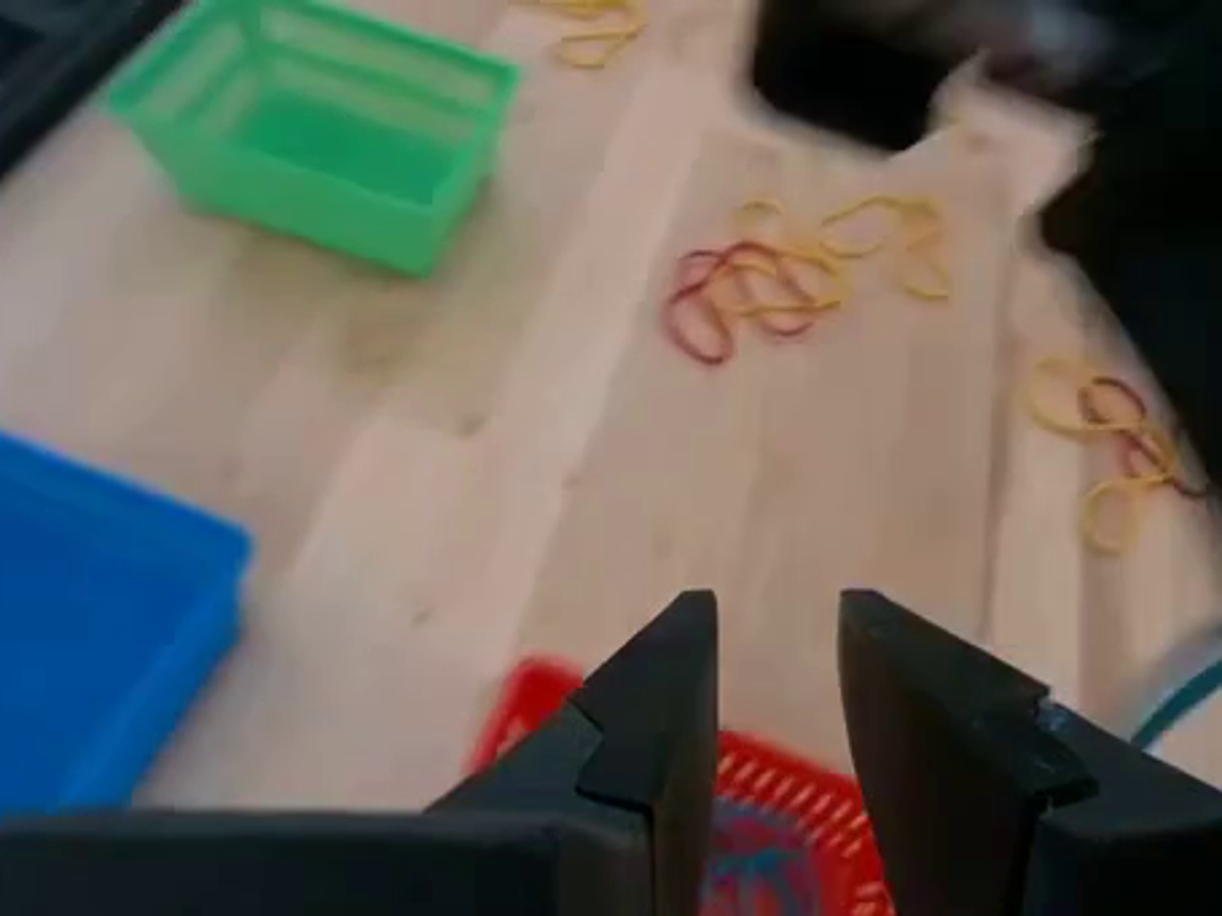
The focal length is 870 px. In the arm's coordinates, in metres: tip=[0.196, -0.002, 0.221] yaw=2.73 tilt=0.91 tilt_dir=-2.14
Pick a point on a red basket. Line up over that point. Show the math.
Red basket: at (764, 780)
Where the gripper would land: (598, 886)
Error right in the image ≈ 0.049 m
Error up in the image ≈ 0.029 m
Image right, in the arm's axes = (cos(yaw), sin(yaw)) = (cos(2.73), sin(2.73)) = (-0.916, 0.400)
Image up, in the arm's axes = (-sin(yaw), cos(yaw)) = (-0.400, -0.916)
Move = error right × image right + error up × image up = 0.049 × (-0.916, 0.400) + 0.029 × (-0.400, -0.916) = (-0.056, -0.007) m
Target = tip + move = (0.196, -0.002) + (-0.056, -0.007) = (0.140, -0.009) m
Length of the move = √((-0.056)² + (-0.007)²) = 0.056 m
Lined up before moving (within 0.02 m)? 0.056 ≥ 0.02, so no
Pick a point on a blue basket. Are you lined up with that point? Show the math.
Blue basket: at (30, 578)
Where the gripper would land: (598, 886)
Error right in the image ≈ -0.216 m
Error up in the image ≈ 0.097 m
Image right, in the arm's axes = (cos(yaw), sin(yaw)) = (cos(2.73), sin(2.73)) = (-0.916, 0.400)
Image up, in the arm's axes = (-sin(yaw), cos(yaw)) = (-0.400, -0.916)
Move = error right × image right + error up × image up = -0.216 × (-0.916, 0.400) + 0.097 × (-0.400, -0.916) = (0.159, -0.175) m
Target = tip + move = (0.196, -0.002) + (0.159, -0.175) = (0.355, -0.177) m
Length of the move = √(0.159² + (-0.175)²) = 0.236 m
Lined up (within 0.02 m)? 0.236 ≥ 0.02, so no
